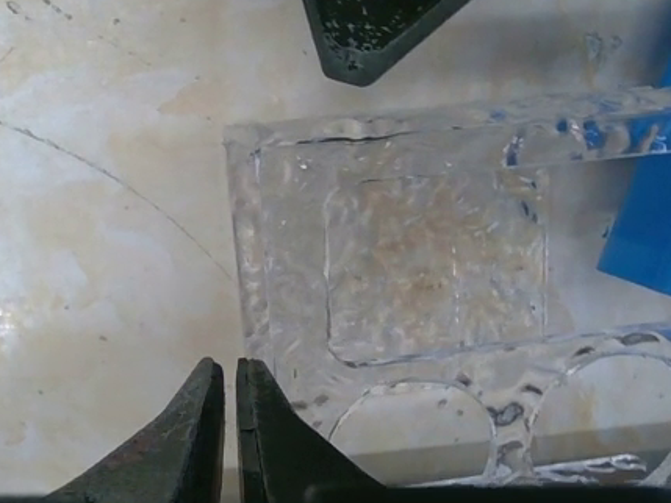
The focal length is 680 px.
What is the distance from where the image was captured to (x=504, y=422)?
145 mm

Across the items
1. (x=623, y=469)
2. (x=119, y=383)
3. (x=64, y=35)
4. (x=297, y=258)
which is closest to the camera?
(x=297, y=258)

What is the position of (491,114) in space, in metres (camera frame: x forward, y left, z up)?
(0.135, -0.029, 0.026)

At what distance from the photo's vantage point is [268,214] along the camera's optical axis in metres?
0.123

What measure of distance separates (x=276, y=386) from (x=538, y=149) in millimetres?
66

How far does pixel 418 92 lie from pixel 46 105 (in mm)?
109

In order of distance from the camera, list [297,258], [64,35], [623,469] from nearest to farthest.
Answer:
[297,258]
[64,35]
[623,469]

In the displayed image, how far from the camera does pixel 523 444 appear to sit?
0.148 m

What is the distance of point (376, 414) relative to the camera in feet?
0.746

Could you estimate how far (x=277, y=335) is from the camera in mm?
129

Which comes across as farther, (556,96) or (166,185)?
(556,96)

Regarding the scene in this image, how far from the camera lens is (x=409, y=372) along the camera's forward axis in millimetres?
139

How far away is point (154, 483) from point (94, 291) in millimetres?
132

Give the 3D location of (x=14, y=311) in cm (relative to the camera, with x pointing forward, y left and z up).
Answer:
(19.3, 9.7, -1.8)

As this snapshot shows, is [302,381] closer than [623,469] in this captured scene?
Yes

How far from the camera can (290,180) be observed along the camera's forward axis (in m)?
0.123

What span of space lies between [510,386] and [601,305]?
0.357ft

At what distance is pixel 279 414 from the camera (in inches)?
4.20

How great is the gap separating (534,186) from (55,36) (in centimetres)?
15.2

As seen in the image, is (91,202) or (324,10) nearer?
(324,10)

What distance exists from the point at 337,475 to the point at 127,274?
134 millimetres

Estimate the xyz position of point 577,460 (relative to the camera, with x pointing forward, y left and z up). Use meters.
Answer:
(0.249, -0.085, -0.075)

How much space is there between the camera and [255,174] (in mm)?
122
